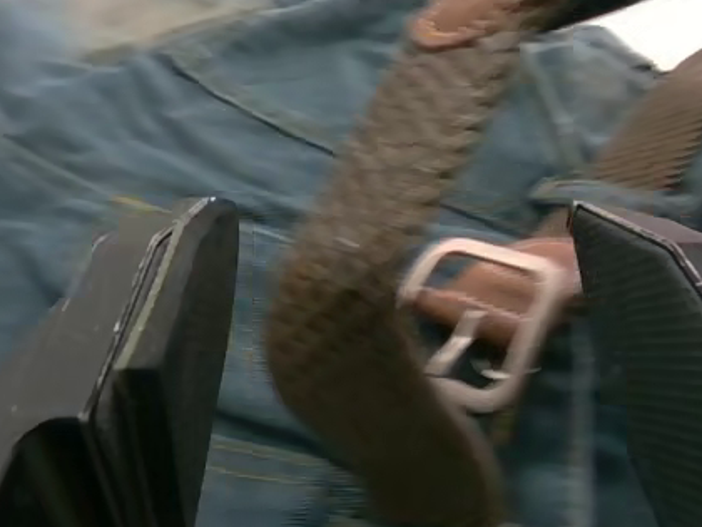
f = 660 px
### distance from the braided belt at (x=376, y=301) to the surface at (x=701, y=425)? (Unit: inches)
2.0 inches

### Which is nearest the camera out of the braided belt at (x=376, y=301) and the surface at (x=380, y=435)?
The braided belt at (x=376, y=301)

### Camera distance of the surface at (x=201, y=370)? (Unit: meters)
0.074 meters

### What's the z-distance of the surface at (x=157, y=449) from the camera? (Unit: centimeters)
6.3 centimeters

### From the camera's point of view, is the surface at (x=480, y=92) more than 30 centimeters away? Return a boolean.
False

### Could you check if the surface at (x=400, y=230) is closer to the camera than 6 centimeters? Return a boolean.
False

